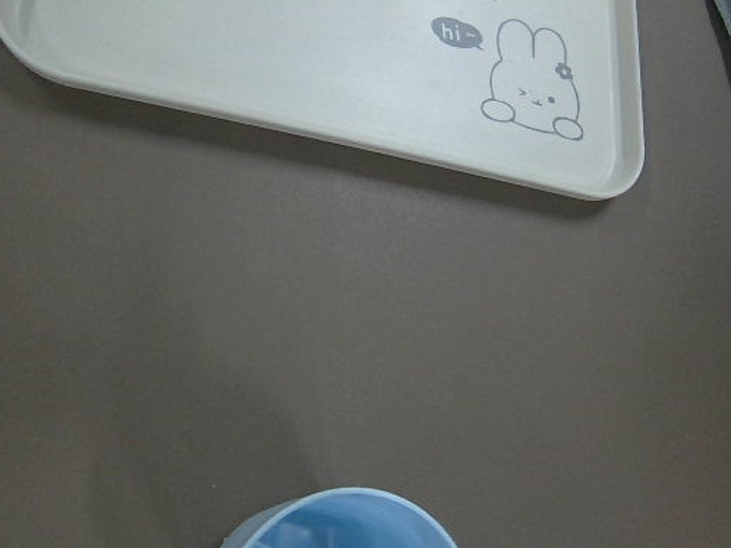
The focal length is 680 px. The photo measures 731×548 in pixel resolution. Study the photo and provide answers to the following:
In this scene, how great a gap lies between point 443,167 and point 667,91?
0.16 meters

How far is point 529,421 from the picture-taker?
30.6 cm

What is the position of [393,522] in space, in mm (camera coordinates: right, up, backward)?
(9, -76, -207)

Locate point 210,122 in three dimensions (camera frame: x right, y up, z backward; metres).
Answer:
(-0.066, 0.064, -0.289)

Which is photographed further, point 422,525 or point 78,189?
point 78,189

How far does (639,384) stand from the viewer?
332 mm

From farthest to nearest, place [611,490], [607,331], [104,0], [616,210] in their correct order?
1. [616,210]
2. [607,331]
3. [611,490]
4. [104,0]

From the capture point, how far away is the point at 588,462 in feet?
1.02

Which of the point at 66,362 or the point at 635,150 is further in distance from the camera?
the point at 635,150

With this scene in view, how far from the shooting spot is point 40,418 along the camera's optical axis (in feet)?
0.78

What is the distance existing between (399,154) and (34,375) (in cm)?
17.4

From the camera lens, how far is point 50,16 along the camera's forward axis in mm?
275

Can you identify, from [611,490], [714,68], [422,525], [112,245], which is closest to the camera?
[422,525]

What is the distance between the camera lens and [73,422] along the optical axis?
0.794 ft

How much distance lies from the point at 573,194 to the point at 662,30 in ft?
0.47

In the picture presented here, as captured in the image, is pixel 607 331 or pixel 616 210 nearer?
pixel 607 331

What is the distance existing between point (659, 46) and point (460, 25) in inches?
5.18

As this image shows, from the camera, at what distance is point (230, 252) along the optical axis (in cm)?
27.8

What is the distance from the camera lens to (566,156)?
0.35m

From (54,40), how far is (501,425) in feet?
0.81

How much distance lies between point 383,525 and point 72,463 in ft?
0.37

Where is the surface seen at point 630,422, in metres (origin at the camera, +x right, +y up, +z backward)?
(0.126, -0.071, -0.324)

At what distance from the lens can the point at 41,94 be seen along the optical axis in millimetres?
268
